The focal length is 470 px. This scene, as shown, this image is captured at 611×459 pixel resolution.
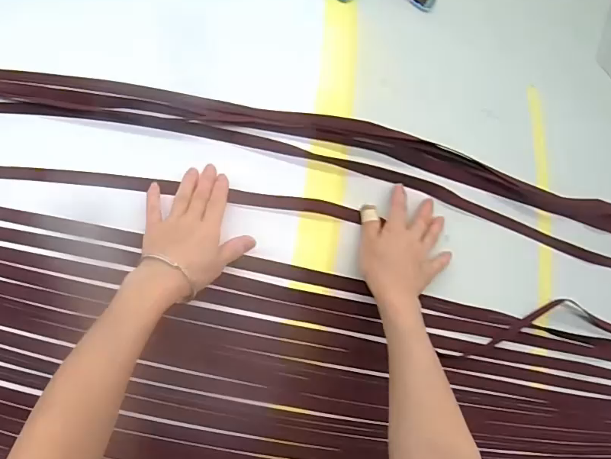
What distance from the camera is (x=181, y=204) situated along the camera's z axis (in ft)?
1.525

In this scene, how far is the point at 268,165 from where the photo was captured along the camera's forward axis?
1.677 ft

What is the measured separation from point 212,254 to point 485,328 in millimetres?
323

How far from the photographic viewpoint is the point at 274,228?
1.640ft

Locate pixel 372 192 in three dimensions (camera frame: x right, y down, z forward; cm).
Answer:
(7.7, -4.3, 53.2)

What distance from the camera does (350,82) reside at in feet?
1.885

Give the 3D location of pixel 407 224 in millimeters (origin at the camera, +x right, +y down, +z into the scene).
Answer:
(111, -7, 504)

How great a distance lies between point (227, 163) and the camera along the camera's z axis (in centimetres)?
49.9

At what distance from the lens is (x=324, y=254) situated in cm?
50.1

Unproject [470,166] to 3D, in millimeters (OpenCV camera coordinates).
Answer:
(212, -85, 570)

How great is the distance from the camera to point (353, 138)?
547 mm

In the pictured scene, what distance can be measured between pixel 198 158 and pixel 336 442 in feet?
1.085

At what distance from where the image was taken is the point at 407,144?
0.562 meters

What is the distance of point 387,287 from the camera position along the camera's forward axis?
17.91 inches
